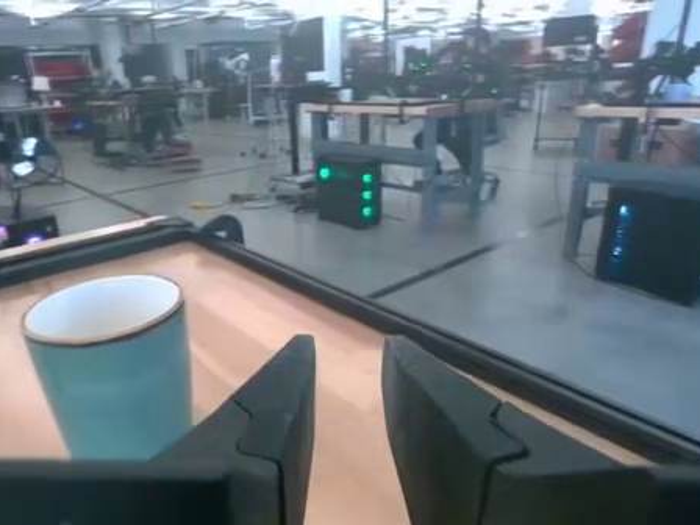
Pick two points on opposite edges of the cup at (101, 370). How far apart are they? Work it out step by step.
True span ≈ 8.3 cm
Endpoints: (40, 377), (187, 361)
Span in pixels = √((187 - 40)² + (377 - 361)²) = 148 px
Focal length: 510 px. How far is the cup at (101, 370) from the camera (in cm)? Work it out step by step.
Depth = focal length × true span / span in pixels = 510 × 8.3 / 148 = 28.6 cm
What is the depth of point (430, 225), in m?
3.565
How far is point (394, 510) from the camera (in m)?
0.295
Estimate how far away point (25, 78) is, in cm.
431.5
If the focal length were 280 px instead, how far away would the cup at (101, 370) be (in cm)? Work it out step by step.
Depth = focal length × true span / span in pixels = 280 × 8.3 / 148 = 15.7 cm
